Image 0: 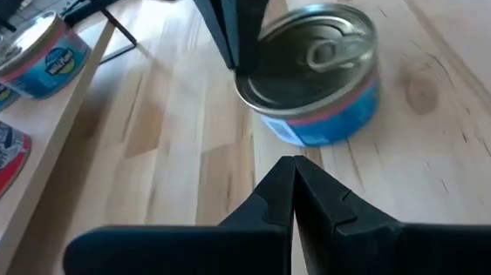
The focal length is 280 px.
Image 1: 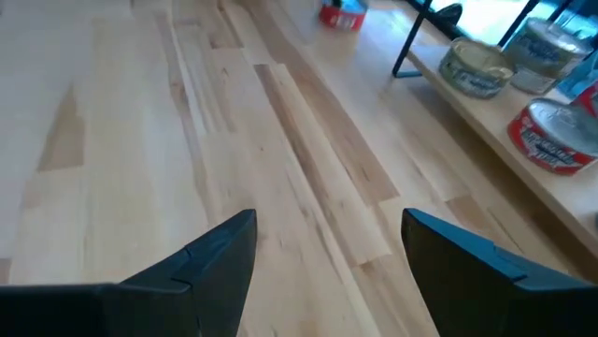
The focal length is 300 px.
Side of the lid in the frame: right.
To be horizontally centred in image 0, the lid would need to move right.
